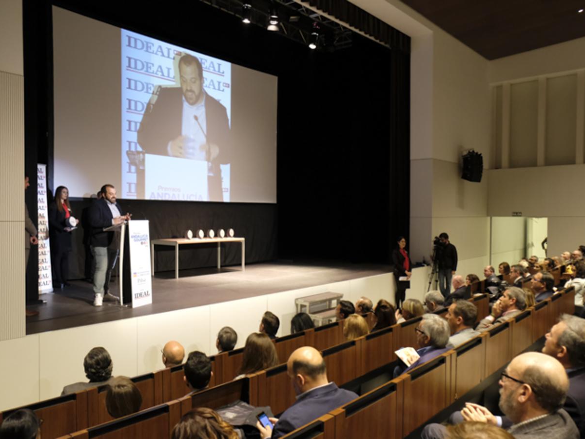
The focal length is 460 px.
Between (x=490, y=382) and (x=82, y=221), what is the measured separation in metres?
6.11

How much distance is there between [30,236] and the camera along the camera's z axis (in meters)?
5.09

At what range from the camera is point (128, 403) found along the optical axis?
228 centimetres

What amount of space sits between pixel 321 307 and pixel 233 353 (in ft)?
10.2

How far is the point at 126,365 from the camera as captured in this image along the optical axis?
4466 mm

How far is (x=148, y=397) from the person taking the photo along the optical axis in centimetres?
280

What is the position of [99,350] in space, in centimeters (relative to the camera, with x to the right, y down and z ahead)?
(-123, 84, 296)

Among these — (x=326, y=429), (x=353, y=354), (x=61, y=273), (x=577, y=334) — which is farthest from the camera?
(x=61, y=273)

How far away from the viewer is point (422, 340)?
2.92 meters

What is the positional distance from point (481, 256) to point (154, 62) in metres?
8.26

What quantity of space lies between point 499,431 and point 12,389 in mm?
3960

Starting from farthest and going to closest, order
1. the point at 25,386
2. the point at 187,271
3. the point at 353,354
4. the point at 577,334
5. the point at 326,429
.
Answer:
the point at 187,271 > the point at 25,386 > the point at 353,354 > the point at 577,334 > the point at 326,429

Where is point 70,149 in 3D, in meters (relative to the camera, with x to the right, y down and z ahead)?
(-3.32, -1.05, 6.93)

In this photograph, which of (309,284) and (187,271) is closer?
(309,284)

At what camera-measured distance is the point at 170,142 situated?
813 cm

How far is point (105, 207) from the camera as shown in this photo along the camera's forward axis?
5.30 metres

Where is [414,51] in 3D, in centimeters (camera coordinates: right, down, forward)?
(248, -341, 934)

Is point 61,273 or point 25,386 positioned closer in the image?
point 25,386

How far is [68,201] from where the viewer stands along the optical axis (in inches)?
263

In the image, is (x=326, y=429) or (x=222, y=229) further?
(x=222, y=229)

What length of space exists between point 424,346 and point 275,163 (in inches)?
312

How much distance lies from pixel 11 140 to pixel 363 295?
5.39 meters

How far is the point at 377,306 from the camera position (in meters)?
4.00
